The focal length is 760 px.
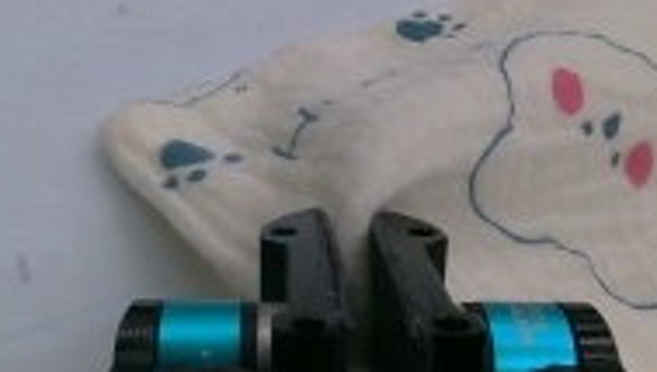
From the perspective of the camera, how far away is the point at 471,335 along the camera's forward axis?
0.077 metres

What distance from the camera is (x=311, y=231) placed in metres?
0.106

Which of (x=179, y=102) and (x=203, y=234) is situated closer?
(x=203, y=234)

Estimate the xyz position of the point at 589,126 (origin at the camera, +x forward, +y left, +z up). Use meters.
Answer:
(0.170, -0.056, 0.013)

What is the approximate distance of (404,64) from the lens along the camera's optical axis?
0.586 feet

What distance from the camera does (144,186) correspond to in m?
0.137

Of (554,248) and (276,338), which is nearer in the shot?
(276,338)

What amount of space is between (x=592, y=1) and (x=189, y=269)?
0.135m

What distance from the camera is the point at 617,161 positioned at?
0.169 m

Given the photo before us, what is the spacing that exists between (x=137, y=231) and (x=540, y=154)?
3.33 inches

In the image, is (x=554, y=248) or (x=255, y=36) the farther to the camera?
(x=255, y=36)

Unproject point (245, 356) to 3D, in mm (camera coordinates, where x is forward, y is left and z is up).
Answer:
(81, 9, -19)

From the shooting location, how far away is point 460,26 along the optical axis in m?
0.192

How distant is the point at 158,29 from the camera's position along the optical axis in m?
0.173

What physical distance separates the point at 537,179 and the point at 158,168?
3.04 inches

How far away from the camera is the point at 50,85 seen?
0.157 m

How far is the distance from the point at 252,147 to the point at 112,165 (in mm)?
28

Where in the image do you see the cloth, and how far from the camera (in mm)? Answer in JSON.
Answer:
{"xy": [648, 151], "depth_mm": 173}
